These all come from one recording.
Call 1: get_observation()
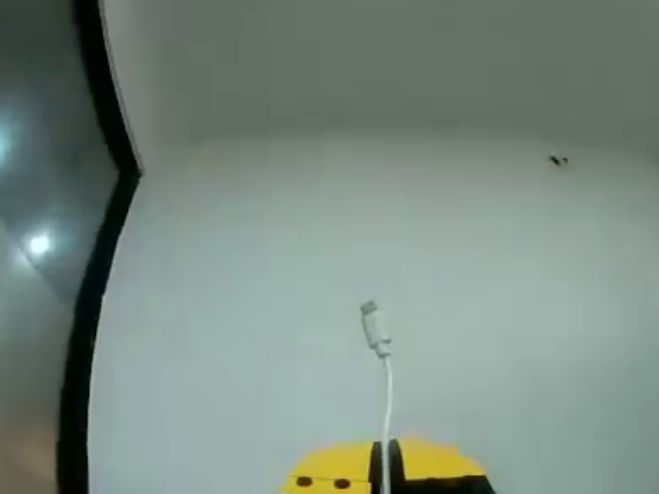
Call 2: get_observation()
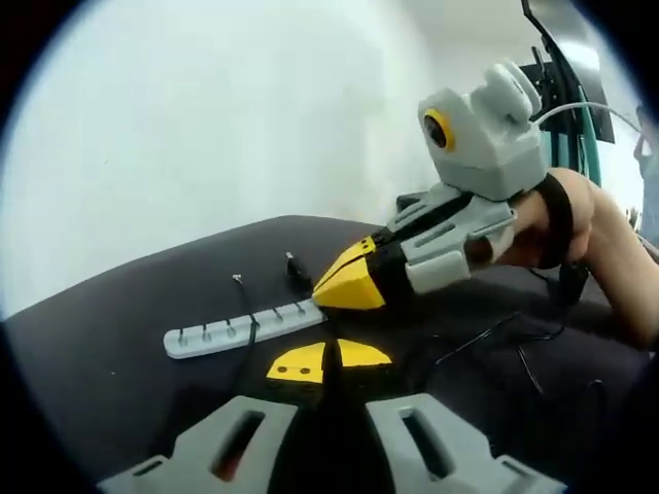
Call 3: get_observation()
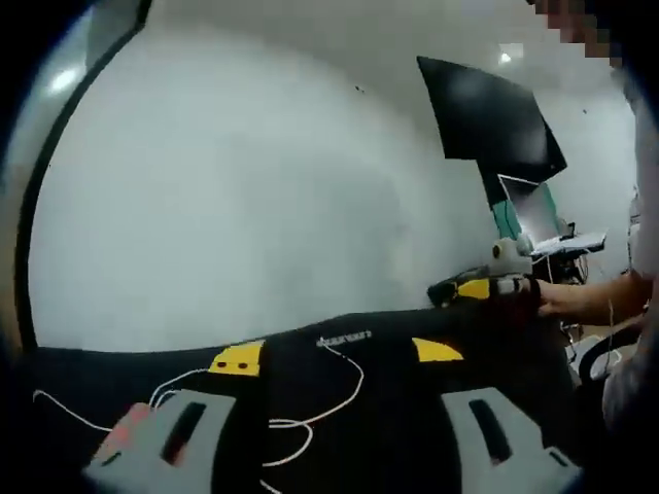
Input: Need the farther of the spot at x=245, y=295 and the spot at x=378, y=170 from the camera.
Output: The spot at x=378, y=170, it's more distant.
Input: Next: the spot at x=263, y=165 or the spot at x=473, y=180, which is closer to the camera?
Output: The spot at x=263, y=165 sits closer.
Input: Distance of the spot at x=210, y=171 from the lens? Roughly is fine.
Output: The camera is 590 mm from the spot at x=210, y=171.
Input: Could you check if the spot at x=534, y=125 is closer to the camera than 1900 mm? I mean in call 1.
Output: Yes.
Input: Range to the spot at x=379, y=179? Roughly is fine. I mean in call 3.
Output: Maybe 1210 mm.
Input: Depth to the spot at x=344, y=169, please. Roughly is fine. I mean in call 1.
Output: Its depth is about 1162 mm.
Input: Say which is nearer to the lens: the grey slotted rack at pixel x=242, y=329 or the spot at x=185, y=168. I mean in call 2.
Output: The grey slotted rack at pixel x=242, y=329 is closer.
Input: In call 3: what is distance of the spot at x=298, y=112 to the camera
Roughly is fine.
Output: I'd estimate 910 mm.
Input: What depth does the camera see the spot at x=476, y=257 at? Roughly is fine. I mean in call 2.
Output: It's 102 mm away.
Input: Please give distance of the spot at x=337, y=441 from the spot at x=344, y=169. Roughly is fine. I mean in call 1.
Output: Approximately 833 mm.
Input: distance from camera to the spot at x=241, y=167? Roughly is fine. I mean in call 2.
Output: 374 mm.
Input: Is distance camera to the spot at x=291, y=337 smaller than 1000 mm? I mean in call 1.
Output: Yes.
